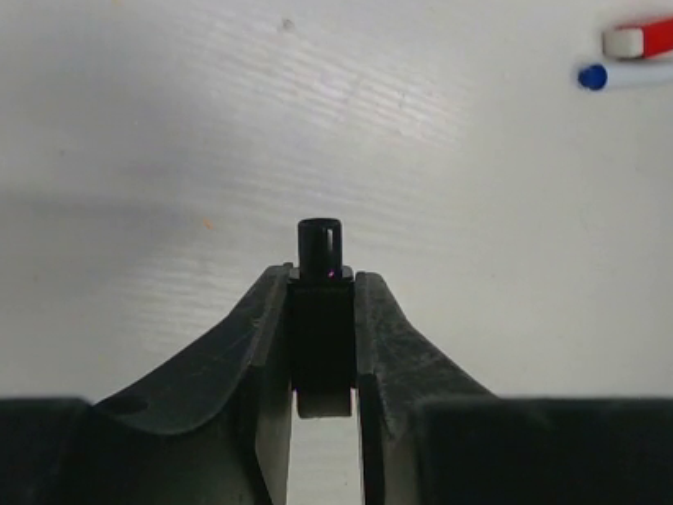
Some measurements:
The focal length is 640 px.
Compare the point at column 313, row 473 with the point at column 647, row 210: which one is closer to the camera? The point at column 313, row 473, I think.
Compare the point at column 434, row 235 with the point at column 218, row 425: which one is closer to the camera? The point at column 218, row 425, I think.
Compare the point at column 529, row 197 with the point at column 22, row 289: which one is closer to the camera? The point at column 22, row 289, I think.
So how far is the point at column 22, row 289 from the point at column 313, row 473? Roughly 115 millimeters.
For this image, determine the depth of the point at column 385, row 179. The depth is 203 millimeters.
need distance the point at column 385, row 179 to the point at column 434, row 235 roughly 29 millimeters
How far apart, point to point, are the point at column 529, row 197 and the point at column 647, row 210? Around 66 millimeters, point to point.
